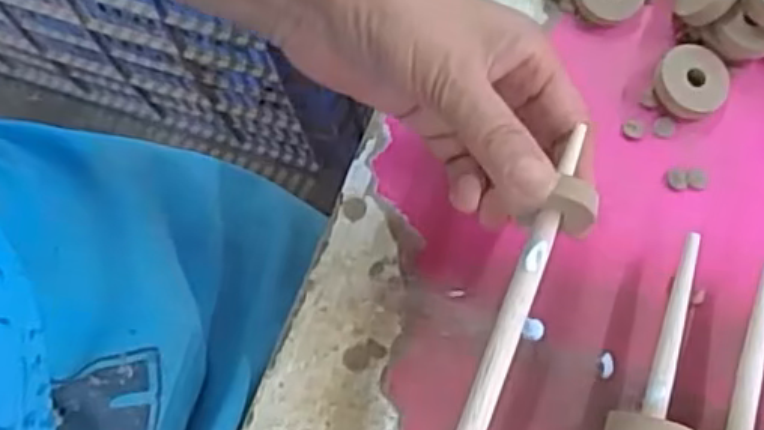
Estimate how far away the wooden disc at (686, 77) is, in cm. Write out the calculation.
Edge pixels: (652, 82), (731, 82)
True span: about 3.8 cm
Apparent span = 731 - 652 = 79 px
Focal length: about 860 px
Distance from the camera = focal length * true span / apparent span = 860 * 3.8 / 79 = 41.4 cm
